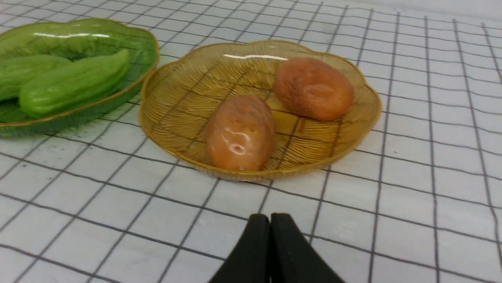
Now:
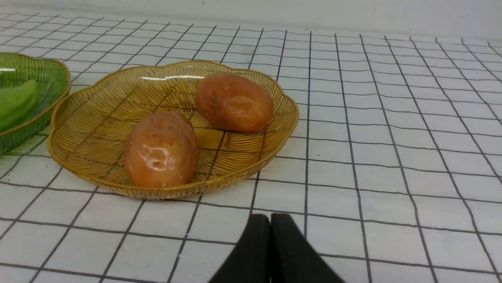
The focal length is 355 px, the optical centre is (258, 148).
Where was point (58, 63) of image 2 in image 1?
[147, 32]
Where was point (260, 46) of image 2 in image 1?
[342, 26]
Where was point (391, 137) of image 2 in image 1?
[478, 141]
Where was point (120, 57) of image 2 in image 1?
[202, 28]
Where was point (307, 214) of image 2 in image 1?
[378, 214]
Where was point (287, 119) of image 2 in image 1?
[367, 112]
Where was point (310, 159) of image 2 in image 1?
[385, 156]
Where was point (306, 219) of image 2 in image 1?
[376, 219]
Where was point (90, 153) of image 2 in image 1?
[173, 125]
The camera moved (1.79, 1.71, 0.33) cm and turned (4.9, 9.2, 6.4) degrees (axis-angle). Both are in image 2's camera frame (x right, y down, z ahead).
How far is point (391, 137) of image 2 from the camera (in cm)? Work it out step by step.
Same point in image 1: (478, 141)
Lens distortion: small
Without the rotation = (478, 141) rotated by (-4.9, -9.2, -6.4) degrees = (405, 151)
Disparity in x = 405 - 391 = 14 px
Pixels from centre = 405 - 258 = 147 px
Depth = (focal length × move right - pixels from centre × move ahead) / disparity = (355 × 1.79 - 147 × 0.33) / 14 = (635.45 - 48.51) / 14 = 586.94 / 14 = 41.9 cm
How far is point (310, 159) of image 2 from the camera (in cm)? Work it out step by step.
Same point in image 1: (385, 156)
Lens distortion: small
Without the rotation = (385, 156) rotated by (-4.9, -9.2, -6.4) degrees = (326, 175)
Disparity in x = 326 - 310 = 16 px
Pixels from centre = 326 - 258 = 68 px
Depth = (focal length × move right - pixels from centre × move ahead) / disparity = (355 × 1.79 - 68 × 0.33) / 16 = (635.45 - 22.44) / 16 = 613.01 / 16 = 38.3 cm
